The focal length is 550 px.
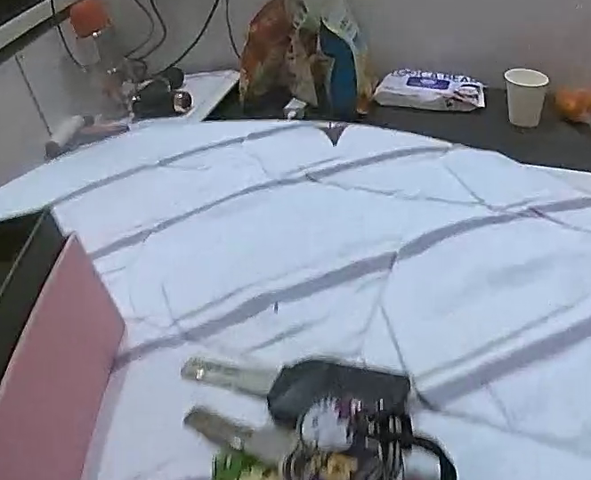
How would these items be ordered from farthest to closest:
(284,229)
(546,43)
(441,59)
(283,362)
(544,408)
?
1. (441,59)
2. (546,43)
3. (284,229)
4. (283,362)
5. (544,408)

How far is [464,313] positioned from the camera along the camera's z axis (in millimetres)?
174

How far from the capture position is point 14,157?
91.8cm

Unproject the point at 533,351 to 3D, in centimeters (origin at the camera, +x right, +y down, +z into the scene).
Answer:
(7.4, 3.2, 15.8)

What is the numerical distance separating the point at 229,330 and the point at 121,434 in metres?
0.052

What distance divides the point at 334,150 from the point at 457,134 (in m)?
0.661

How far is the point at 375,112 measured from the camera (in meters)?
0.958

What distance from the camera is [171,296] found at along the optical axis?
0.209 meters

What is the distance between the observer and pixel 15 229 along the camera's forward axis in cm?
16.7

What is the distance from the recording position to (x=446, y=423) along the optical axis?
0.475 ft

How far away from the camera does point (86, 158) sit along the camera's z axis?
320mm

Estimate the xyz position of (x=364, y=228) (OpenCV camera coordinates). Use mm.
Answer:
(27, -5, 217)

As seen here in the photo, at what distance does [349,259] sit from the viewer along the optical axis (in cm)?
20.5

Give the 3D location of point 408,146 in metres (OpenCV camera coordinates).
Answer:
(0.054, -0.047, 0.264)

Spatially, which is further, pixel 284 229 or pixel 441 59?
pixel 441 59

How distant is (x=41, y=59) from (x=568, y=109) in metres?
0.968

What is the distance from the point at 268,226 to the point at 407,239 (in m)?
0.058

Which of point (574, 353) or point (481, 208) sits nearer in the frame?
point (574, 353)

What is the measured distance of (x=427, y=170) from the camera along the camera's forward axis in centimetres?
24.3

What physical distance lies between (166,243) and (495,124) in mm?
780

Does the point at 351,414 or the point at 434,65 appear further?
the point at 434,65

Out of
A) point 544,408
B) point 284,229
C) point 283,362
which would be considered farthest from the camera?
point 284,229

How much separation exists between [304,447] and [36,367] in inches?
3.17
